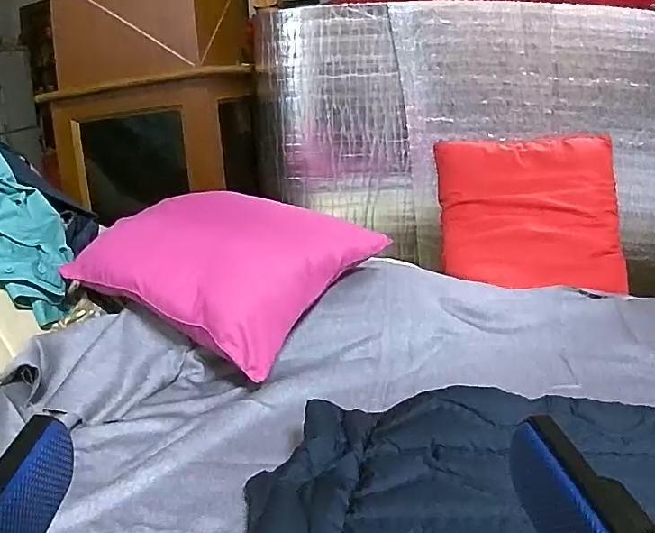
> I'd like to know how much farther point (36, 151) is than the pink cushion seen at (225, 270) from where the camera is.
3.335 meters
> Tell me which of the navy quilted jacket seen at (477, 522) and the silver foil panel seen at (468, 89) is more distant from the lens.
the silver foil panel
> What distance is there between the orange cushion seen at (532, 211) and point (262, 442)?
0.738 meters
> Which is closer to where the photo was taken from, the grey sheet seen at (153, 459) or the orange cushion seen at (532, 211)?
the grey sheet
> How far is point (154, 261) from me, looking through this camera?
0.771 meters
> Between point (291, 173) and point (23, 310), what's closest to the camera?
point (23, 310)
